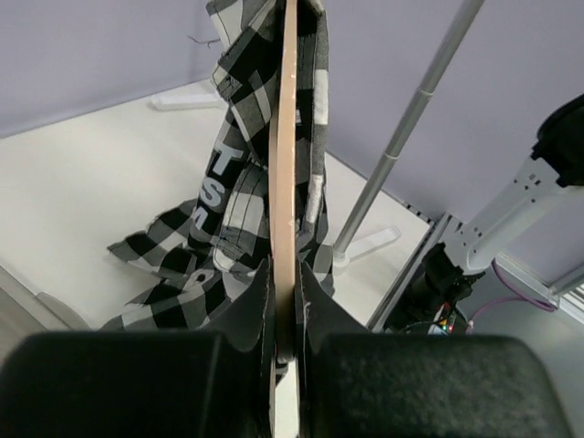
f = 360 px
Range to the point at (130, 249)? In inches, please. Roughly 22.0in
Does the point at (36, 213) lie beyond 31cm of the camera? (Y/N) Y
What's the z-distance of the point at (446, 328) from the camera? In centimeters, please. Roughly 65.7cm
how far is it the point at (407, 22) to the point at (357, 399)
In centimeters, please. Roughly 86.8cm
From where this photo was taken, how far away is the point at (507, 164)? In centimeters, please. Roughly 76.6cm
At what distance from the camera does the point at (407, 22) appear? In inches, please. Roughly 29.2in
